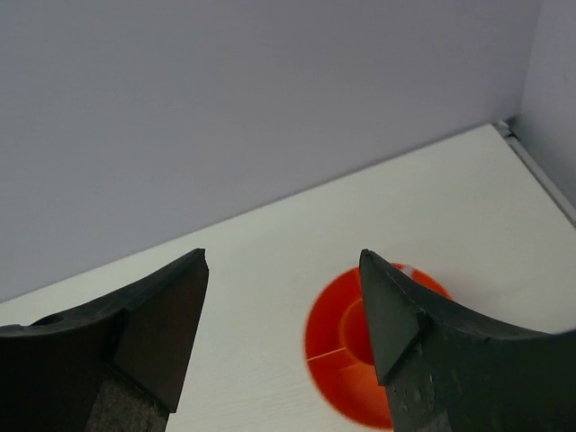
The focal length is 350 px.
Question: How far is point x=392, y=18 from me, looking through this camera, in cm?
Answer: 37.7 cm

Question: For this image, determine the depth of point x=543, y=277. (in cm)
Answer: 38.8 cm

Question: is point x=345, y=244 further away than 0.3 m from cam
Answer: Yes

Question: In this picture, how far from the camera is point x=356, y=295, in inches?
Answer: 14.7 in

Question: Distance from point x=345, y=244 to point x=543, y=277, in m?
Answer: 0.234 m

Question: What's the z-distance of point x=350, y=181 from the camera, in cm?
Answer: 55.1 cm

